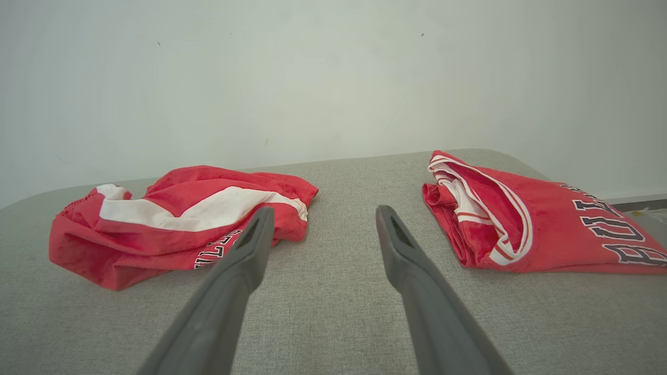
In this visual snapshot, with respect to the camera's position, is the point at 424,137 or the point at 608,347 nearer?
the point at 608,347

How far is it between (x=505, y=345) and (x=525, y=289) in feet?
0.199

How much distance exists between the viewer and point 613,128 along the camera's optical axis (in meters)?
0.633

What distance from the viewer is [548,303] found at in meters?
0.204

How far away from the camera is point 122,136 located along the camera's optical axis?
2.086 ft

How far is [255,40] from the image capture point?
1.767 ft

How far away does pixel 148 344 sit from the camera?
0.673ft

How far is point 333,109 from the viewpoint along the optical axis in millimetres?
612

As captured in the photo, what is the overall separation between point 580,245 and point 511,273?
0.236ft

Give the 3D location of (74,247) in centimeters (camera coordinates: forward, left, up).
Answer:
(21.8, 23.1, -3.6)

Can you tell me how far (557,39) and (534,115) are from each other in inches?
6.56

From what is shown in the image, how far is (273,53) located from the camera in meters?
0.552

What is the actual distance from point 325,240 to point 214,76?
51.6cm

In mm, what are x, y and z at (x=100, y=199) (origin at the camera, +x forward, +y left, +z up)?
(240, 226, 7)

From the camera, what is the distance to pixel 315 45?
0.544 m

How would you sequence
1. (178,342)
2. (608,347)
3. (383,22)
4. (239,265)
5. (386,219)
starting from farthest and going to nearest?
(383,22), (608,347), (386,219), (239,265), (178,342)

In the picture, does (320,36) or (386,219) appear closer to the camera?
(386,219)

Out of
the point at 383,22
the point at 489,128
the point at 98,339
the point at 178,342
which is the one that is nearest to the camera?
the point at 178,342

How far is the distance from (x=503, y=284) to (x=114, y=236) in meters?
0.352

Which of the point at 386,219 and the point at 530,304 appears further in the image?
the point at 530,304

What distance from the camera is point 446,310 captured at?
0.216 ft

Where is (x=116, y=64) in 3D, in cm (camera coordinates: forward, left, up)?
(55.6, 49.1, 32.4)

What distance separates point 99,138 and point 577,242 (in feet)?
3.127
